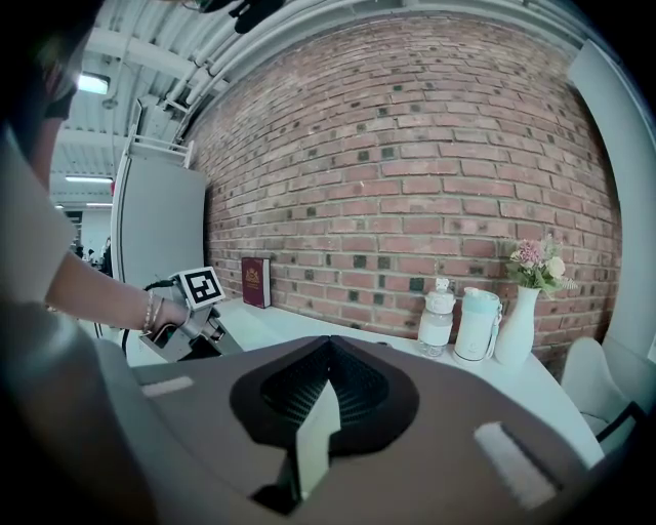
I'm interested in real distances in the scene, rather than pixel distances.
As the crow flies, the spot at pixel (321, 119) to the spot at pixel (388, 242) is 54.8 centimeters.
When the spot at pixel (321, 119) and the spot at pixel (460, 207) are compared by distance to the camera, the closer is the spot at pixel (460, 207).
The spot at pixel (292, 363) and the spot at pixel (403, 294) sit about 43.9 centimeters from each other.
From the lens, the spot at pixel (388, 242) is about 44.0 centimeters away.
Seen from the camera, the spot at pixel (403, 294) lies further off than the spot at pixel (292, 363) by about 36.5 centimeters.
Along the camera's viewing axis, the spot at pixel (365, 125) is 42.3 centimeters out.
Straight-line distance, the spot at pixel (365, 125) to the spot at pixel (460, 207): 40.5 centimeters.
